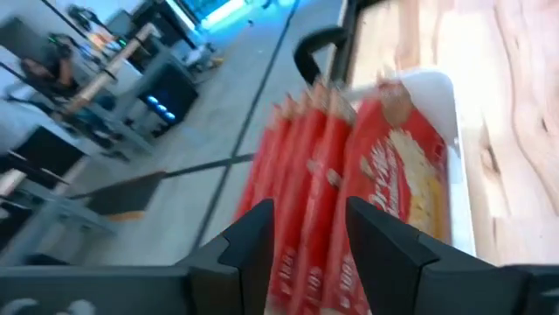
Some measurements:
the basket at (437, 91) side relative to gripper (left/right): right
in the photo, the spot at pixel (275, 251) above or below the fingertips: below
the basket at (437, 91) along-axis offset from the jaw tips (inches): 4.2
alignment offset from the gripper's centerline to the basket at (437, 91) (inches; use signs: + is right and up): [3.9, 1.3]
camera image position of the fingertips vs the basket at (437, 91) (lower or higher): lower
